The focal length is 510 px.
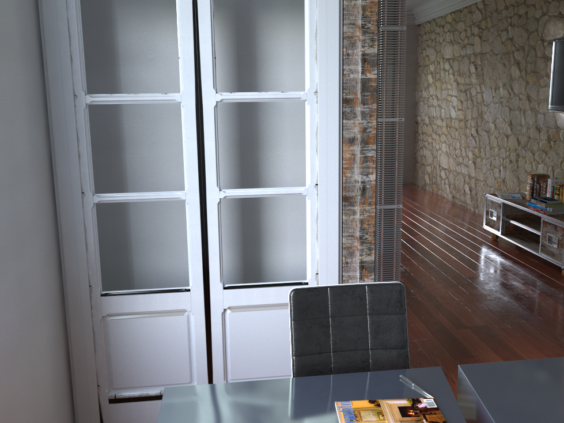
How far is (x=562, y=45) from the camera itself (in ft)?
15.6

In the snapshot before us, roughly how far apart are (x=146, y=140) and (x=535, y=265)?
12.8 ft

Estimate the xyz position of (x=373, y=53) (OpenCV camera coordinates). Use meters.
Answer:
(0.41, -0.70, 2.22)

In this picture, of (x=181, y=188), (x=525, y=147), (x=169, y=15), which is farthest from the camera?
(x=525, y=147)

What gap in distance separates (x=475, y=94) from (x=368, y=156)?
5187mm

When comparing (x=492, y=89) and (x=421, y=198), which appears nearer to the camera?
(x=492, y=89)

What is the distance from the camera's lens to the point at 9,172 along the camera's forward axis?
5.84 feet

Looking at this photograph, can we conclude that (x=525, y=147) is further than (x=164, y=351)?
Yes

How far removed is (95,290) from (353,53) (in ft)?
5.13

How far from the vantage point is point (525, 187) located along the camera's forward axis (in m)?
5.80

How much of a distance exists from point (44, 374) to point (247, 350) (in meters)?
0.88

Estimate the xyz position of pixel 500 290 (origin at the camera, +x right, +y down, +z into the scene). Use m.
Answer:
(1.79, 0.65, 4.22)

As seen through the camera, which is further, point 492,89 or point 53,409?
point 492,89

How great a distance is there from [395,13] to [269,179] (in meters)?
1.02

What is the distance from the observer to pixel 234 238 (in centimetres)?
271

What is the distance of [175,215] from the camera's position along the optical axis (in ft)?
8.69

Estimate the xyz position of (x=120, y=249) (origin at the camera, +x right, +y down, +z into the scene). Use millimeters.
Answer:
(-834, 197, 2658)

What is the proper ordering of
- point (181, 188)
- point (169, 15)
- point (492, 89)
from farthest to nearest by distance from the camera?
point (492, 89) > point (181, 188) > point (169, 15)

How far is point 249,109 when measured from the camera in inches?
101

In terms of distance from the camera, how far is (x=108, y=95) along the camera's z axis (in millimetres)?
2155

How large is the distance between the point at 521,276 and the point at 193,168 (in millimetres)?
3455

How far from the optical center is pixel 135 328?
7.87 feet

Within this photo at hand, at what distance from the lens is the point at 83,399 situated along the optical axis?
242cm
